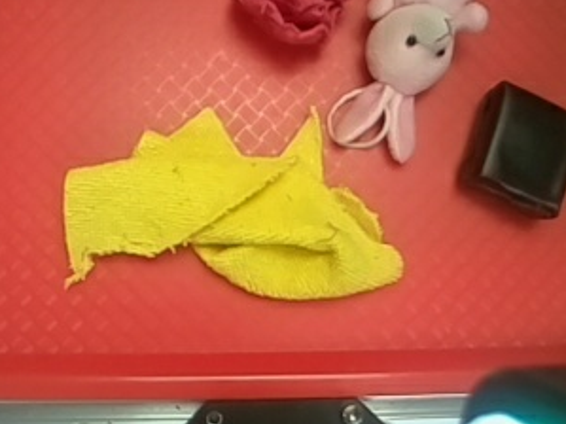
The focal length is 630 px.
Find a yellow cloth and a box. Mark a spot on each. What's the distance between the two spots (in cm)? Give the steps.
Yellow cloth: at (224, 214), depth ≈ 27.0 cm
Box: at (525, 150), depth ≈ 26.4 cm
Difference in the image plane ≈ 13.2 cm
Depth difference = 27.0 − 26.4 = 0.6 cm
Total distance = √(difference in the image plane² + depth difference²) = √(13.2² + 0.6²) = 13.2 cm
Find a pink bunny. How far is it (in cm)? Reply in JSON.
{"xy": [423, 31], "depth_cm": 25.4}
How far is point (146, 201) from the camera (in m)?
0.273
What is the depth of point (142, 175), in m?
0.273
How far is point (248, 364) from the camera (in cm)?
27.5
